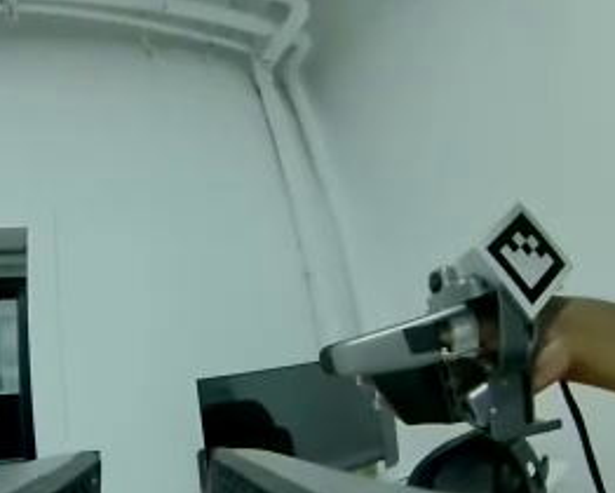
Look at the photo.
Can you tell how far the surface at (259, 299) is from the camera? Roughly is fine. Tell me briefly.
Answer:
Relative to the camera, the surface at (259, 299) sits at a depth of 1.4 m.
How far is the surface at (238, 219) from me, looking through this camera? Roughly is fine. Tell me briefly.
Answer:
The camera is separated from the surface at (238, 219) by 1.5 m.
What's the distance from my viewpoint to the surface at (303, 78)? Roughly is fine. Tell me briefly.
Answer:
The range from the camera to the surface at (303, 78) is 2.0 m.
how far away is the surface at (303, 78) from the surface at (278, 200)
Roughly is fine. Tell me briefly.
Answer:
The estimated distance from the surface at (303, 78) to the surface at (278, 200) is 0.8 m.
